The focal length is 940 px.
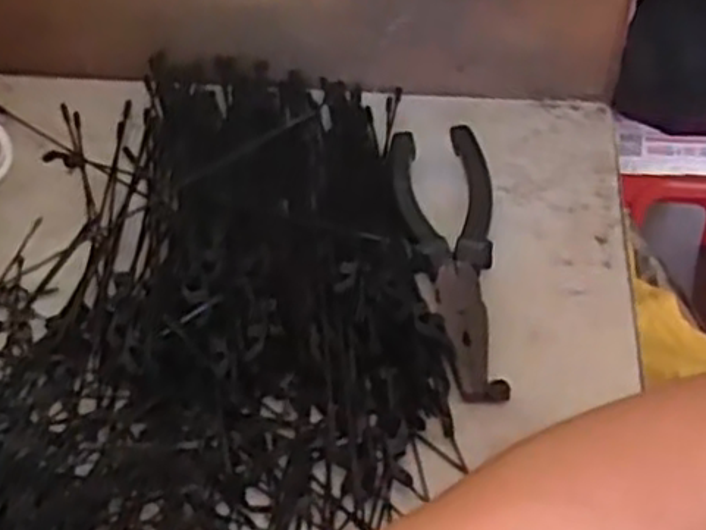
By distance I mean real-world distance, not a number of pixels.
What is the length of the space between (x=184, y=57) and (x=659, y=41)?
482 millimetres

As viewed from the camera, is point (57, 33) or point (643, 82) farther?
point (643, 82)

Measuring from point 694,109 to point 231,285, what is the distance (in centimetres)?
65.7

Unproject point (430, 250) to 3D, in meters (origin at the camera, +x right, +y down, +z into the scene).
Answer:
(0.038, -0.007, 0.461)

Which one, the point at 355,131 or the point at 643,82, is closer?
the point at 355,131

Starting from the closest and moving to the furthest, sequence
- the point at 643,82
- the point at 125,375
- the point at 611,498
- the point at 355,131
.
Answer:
1. the point at 611,498
2. the point at 125,375
3. the point at 355,131
4. the point at 643,82

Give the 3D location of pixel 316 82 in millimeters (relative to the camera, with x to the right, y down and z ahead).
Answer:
(-23, -115, 592)

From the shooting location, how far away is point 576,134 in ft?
1.814

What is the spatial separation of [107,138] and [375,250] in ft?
0.682

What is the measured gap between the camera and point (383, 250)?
453 mm

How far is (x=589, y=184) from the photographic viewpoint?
0.521 meters

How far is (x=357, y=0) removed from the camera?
0.553 metres

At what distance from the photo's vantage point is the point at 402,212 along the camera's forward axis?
0.479 metres

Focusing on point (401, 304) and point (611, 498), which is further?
point (401, 304)

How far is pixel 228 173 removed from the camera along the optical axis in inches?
19.43

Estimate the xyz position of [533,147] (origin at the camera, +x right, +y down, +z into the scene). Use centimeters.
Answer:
(10.5, -6.8, 54.4)

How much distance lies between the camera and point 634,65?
34.72 inches

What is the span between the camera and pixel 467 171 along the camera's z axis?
50.9 cm

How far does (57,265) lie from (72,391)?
0.083m

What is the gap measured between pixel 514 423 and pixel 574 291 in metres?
0.085

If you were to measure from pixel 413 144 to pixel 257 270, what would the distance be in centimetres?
13.3

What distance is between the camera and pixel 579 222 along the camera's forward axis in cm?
49.5

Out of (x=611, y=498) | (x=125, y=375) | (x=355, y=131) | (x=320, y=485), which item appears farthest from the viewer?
(x=355, y=131)
